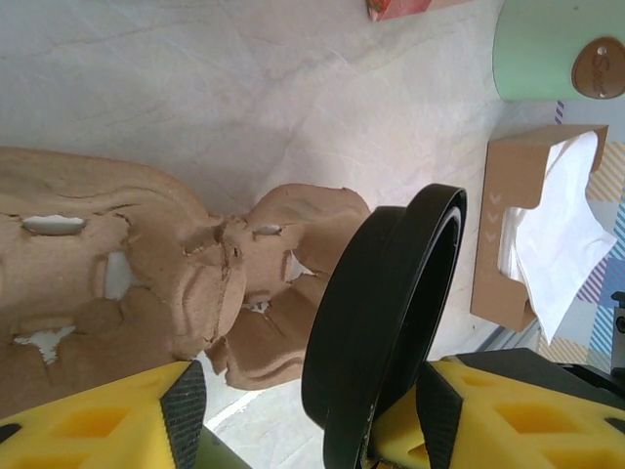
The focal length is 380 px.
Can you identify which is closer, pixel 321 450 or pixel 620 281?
pixel 321 450

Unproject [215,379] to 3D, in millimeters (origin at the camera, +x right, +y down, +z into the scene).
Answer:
(-54, 85, 227)

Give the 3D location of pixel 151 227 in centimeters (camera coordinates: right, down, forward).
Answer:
(-6.5, -0.4, 16.1)

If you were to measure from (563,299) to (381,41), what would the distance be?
426mm

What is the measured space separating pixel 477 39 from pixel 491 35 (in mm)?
28

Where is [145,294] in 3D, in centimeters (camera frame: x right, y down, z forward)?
(-7.2, 2.6, 17.1)

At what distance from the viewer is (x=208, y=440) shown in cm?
18.3

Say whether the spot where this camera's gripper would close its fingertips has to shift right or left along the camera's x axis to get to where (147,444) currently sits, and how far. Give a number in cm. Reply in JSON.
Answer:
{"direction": "left", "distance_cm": 2.7}

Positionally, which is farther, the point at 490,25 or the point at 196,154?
the point at 490,25

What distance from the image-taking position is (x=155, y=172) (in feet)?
0.440

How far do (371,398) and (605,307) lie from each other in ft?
2.257

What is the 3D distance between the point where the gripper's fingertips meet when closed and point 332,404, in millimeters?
22

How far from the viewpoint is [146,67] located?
0.164 metres

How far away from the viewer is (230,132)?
0.648ft

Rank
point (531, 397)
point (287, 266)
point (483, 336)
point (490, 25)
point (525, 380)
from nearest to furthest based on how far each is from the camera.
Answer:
point (531, 397)
point (525, 380)
point (287, 266)
point (490, 25)
point (483, 336)

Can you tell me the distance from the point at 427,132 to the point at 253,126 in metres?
0.171

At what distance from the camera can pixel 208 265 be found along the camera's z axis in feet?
0.513

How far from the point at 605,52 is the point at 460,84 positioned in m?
0.109

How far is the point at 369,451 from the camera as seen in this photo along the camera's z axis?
0.379 ft

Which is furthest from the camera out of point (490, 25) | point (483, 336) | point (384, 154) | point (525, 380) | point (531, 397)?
point (483, 336)

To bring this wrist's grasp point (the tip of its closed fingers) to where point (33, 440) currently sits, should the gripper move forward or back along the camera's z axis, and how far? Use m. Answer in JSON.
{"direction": "back", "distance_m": 0.034}

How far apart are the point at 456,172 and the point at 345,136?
159 mm

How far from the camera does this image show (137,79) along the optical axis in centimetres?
16.3

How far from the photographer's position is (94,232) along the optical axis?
0.534 feet

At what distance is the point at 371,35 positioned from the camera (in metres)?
0.248

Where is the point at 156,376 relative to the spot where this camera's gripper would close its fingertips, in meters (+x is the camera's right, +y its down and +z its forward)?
(-0.033, -0.005, -0.012)
